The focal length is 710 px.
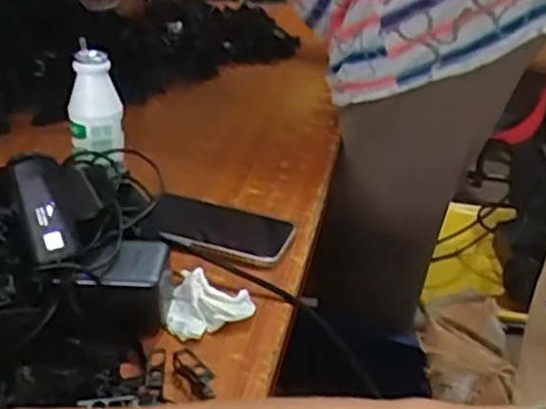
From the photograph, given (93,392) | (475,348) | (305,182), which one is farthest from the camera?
(475,348)

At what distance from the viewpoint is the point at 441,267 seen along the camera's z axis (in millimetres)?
1207

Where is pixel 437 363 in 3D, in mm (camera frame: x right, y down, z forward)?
(208, 201, 889)

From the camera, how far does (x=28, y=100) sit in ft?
2.861

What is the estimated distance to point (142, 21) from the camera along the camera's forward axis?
104.0 cm

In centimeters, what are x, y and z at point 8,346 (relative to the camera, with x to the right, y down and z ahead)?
(-16.9, 9.1, 45.8)

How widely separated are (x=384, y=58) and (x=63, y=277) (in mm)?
421

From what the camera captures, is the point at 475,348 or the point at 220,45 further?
the point at 220,45

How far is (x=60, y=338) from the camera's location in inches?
19.10

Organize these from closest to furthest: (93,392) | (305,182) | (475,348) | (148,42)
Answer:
1. (93,392)
2. (305,182)
3. (475,348)
4. (148,42)

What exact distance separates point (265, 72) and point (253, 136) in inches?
8.47

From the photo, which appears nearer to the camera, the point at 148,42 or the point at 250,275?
the point at 250,275

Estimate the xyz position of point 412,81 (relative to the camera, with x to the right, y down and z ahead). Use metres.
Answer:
(0.155, -0.136, 0.781)

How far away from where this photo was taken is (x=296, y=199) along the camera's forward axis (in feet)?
2.462

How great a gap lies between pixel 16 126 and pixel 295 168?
0.339 metres

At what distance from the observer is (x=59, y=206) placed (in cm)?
49.3

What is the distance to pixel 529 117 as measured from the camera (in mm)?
1865

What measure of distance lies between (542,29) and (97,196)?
58.4 cm

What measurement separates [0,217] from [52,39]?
0.503 meters

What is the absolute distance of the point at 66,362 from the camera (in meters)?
0.479

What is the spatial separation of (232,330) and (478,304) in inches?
18.27

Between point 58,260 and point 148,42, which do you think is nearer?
point 58,260

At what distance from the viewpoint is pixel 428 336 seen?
88.7 centimetres
